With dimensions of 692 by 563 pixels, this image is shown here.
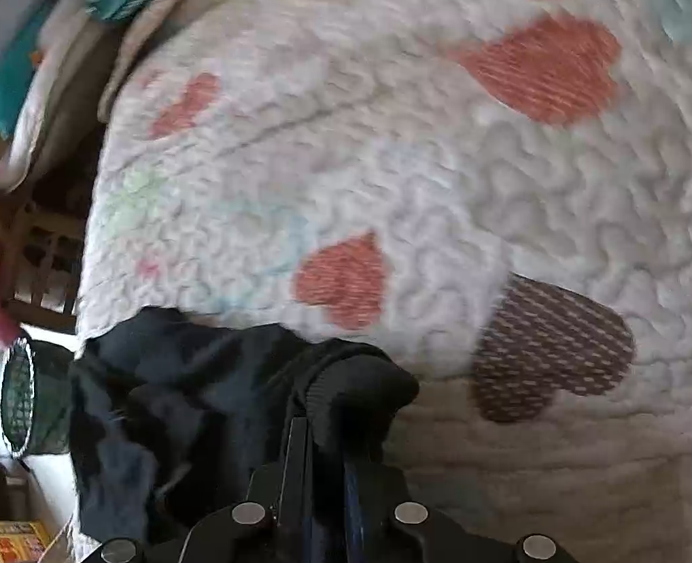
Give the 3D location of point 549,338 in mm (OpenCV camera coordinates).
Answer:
(95, 24, 177)

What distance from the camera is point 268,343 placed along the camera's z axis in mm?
233

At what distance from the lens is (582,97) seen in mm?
183

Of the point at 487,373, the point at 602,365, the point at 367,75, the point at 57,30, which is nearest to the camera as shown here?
the point at 602,365

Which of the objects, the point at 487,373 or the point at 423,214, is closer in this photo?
the point at 487,373

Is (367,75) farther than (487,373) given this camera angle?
Yes

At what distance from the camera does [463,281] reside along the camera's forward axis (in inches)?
8.13

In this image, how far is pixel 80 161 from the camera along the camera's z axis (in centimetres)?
115.0

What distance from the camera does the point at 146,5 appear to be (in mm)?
426

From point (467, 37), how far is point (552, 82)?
6.5 cm

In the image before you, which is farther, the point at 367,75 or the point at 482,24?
the point at 367,75

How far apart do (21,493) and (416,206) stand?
162.5 cm

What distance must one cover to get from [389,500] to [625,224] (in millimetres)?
167

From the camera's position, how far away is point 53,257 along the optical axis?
0.873 metres

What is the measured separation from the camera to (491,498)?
17.0cm

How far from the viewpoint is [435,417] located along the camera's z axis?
0.197 meters

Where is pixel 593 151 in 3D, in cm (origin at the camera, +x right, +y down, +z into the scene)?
(12.5, -6.8, 17.8)

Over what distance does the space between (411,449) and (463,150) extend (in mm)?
162

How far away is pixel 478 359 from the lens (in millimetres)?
193

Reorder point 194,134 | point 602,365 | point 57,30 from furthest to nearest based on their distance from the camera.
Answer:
point 57,30
point 194,134
point 602,365

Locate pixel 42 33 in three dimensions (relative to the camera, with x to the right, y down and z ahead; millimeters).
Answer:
(-528, -469, 507)

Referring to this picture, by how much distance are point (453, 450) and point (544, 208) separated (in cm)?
12.7

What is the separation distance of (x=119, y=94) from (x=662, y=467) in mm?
666
